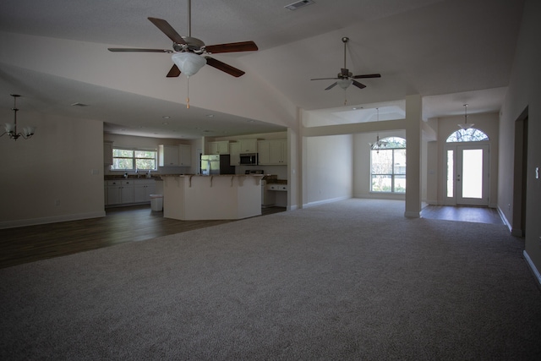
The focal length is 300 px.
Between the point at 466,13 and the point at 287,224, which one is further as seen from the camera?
the point at 287,224

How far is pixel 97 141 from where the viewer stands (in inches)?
294

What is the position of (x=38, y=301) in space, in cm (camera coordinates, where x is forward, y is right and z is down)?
(263, -205, 107)

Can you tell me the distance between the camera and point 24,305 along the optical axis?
255 cm

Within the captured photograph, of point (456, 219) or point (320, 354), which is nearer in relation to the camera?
point (320, 354)

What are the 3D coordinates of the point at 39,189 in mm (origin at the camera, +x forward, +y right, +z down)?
(6535, -5069, 204)

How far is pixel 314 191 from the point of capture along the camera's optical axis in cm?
981

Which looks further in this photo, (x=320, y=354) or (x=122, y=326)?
(x=122, y=326)

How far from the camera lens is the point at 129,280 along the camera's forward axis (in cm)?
312

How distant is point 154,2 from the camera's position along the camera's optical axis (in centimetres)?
347

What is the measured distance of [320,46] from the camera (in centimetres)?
585

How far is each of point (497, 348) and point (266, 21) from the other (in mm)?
4512

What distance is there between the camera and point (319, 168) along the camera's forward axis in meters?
10.1

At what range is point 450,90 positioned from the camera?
6586 millimetres

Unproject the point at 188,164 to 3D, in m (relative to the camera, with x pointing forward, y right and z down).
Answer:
(12.18, -3.33, -0.66)

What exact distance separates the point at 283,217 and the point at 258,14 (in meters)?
4.45

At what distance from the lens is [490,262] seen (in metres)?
3.72

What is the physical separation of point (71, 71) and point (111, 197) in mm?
5963

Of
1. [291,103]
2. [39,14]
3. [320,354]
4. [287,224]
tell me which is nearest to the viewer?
[320,354]

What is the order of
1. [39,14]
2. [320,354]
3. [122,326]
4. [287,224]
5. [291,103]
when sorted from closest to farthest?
1. [320,354]
2. [122,326]
3. [39,14]
4. [287,224]
5. [291,103]

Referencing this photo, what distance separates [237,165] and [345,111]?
406cm

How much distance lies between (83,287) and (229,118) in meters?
4.99

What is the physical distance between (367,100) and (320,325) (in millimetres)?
6520
